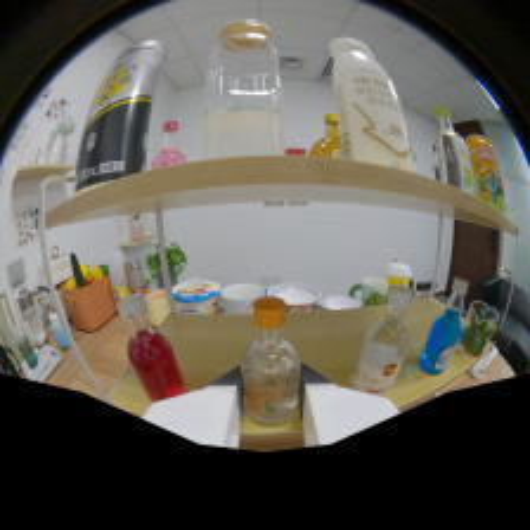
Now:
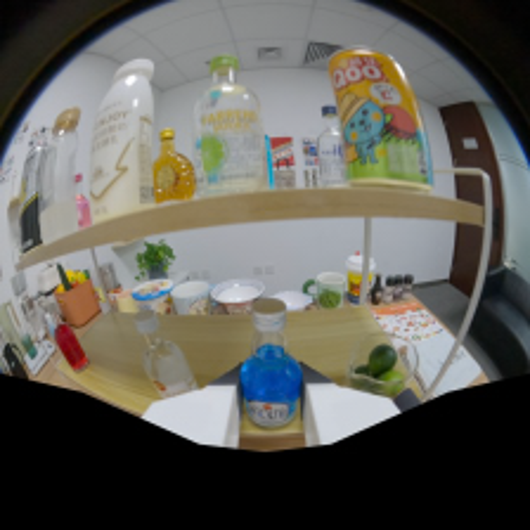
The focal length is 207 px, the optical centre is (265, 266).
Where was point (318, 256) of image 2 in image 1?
[324, 268]
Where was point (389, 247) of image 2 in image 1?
[391, 260]
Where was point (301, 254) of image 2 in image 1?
[309, 265]
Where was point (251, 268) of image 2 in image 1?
[259, 277]
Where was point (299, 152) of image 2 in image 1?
hidden
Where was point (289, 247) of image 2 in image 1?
[298, 257]
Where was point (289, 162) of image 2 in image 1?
hidden
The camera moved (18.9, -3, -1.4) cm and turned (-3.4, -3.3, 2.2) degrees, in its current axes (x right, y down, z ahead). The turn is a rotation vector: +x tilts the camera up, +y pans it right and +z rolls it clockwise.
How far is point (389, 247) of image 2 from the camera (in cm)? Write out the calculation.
In image 1: (391, 260)
Lens distortion: too large to triangulate
Depth ≈ 191.8 cm
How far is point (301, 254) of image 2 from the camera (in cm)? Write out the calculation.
In image 1: (309, 265)
Lens distortion: small
Corrected for the turn = (309, 265) rotated by (3.4, 3.3, -2.2) degrees = (321, 251)
Disparity in x = 321 − 301 = 20 px
Pixels from centre = 321 − 265 = 56 px
Depth = (focal length × move right − pixels from centre × move ahead) / disparity = (207 × 18.9 − 56 × (-1.4)) / 20 = (3912.3 − (-78.4)) / 20 = 3990.7 / 20 = 199.5 cm
